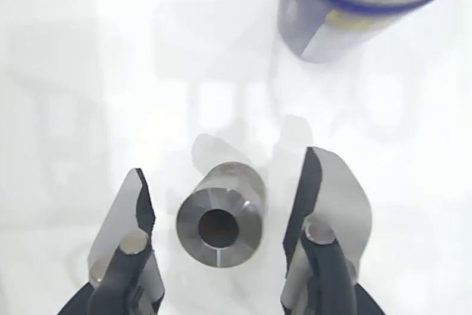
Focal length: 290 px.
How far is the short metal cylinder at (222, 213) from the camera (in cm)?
12.6
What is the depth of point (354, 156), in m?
0.154
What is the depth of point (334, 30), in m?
0.079
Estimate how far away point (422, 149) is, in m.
0.147
